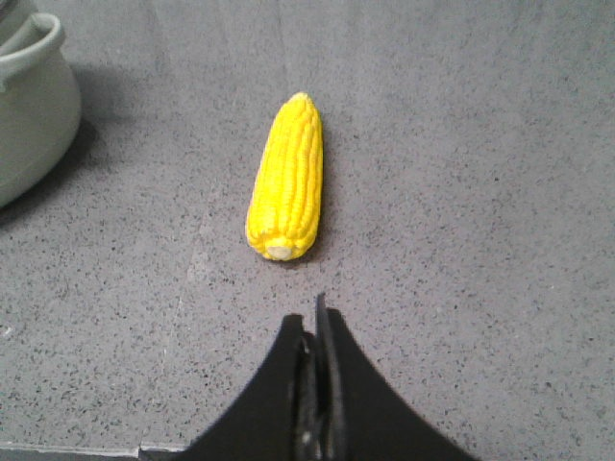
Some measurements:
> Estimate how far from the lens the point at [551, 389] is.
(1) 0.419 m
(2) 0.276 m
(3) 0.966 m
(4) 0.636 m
2
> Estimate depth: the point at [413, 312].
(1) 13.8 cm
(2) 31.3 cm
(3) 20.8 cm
2
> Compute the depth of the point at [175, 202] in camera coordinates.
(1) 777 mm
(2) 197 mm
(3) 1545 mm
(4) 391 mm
4
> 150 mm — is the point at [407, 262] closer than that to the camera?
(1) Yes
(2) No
2
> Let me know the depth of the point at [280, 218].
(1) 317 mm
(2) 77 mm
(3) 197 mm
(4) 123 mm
1
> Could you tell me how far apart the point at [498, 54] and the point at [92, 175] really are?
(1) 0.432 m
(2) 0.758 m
1
